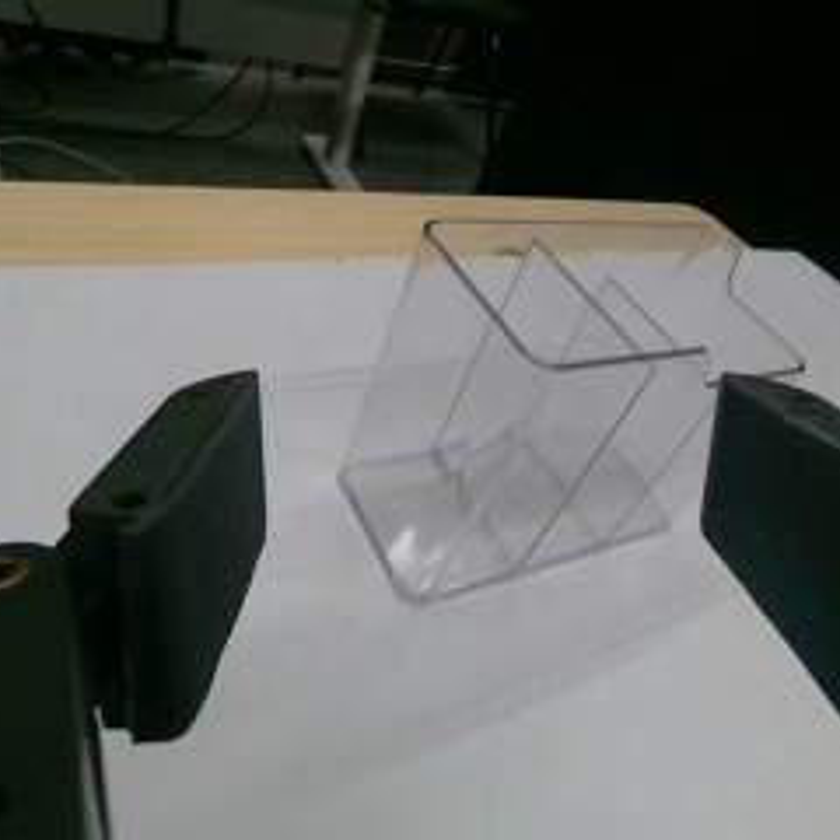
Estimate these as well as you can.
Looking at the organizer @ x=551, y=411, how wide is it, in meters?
about 0.145m
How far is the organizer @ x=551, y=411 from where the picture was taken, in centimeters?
about 19.1cm
